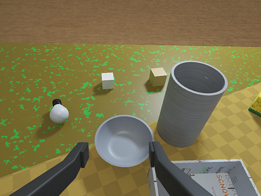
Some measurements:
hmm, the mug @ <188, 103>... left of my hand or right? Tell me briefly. For alignment with the mug @ <188, 103>, the direction of travel is right.
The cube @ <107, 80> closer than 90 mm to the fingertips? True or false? false
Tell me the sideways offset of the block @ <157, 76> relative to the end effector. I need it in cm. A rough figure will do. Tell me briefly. Relative to the jaws, the side-to-side position of the block @ <157, 76> is 6 cm right.
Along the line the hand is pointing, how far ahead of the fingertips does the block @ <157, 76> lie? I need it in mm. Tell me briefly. Looking down the gripper's axis, the fingertips are behind the block @ <157, 76> by 221 mm.
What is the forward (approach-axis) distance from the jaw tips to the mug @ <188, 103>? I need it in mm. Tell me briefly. Looking down the gripper's axis, the fingertips are behind the mug @ <188, 103> by 70 mm.
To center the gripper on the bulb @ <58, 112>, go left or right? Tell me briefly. Measured against the claw, the bulb @ <58, 112> lies left.
